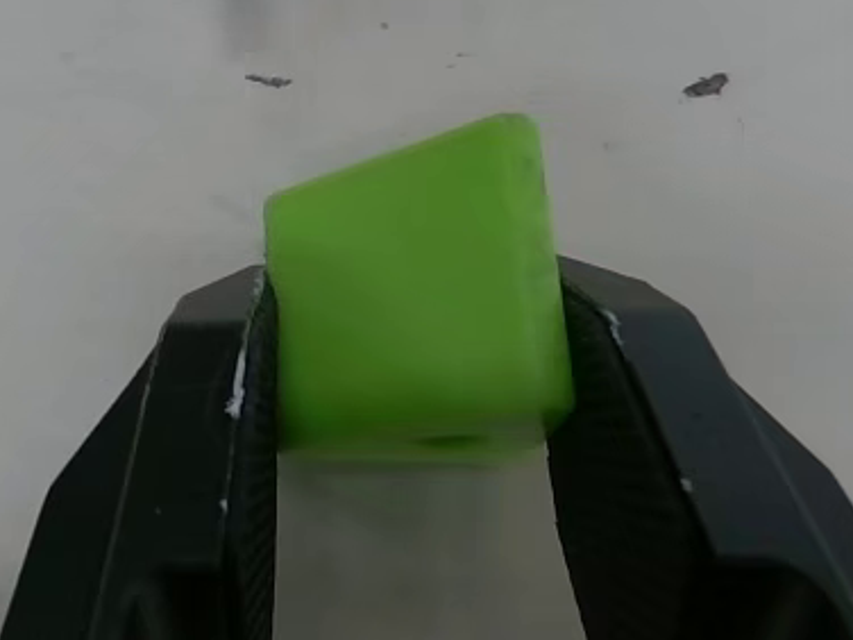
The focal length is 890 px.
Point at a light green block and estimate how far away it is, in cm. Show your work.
Pixel: (411, 259)
Edges: (279, 313), (556, 278)
Size in the image = √((556 − 279)² + (313 − 278)²) = 279 px
Physical size ≈ 2.7 cm
Distance = focal length × physical size ÷ size in the image = 890 × 2.7 ÷ 279 = 8.6 cm
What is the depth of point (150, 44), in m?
0.12
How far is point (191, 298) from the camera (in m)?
0.09
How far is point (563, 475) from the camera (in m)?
0.08
